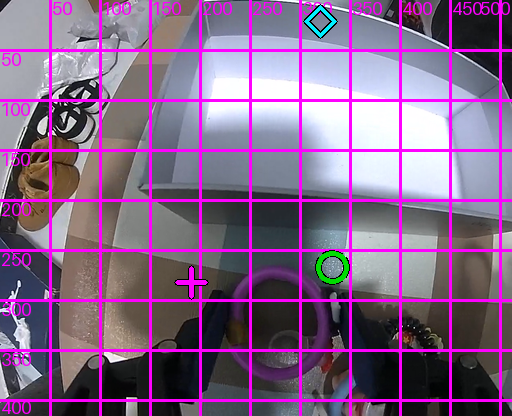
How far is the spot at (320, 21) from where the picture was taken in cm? About 9.6 centimetres.
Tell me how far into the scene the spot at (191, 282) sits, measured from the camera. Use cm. It's roughly 12.2 centimetres from the lens.
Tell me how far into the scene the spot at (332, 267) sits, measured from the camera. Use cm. It's about 12.4 centimetres away.
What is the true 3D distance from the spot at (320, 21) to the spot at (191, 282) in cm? Estimated: 14.7 centimetres.
